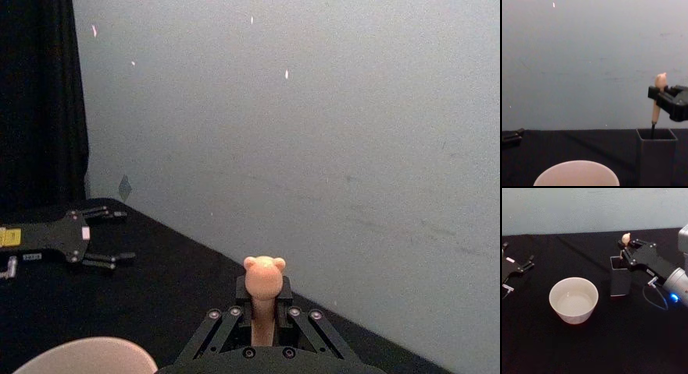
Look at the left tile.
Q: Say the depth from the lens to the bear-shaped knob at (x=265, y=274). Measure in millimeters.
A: Its depth is about 138 mm.
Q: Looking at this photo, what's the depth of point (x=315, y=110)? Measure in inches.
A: Estimated at 18.4 in.
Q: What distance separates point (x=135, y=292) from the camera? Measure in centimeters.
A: About 50.2 cm from the camera.
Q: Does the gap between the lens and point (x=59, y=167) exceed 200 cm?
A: No
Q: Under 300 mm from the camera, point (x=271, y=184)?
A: No
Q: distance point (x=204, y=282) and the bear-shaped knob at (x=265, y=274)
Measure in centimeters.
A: About 43.1 cm.
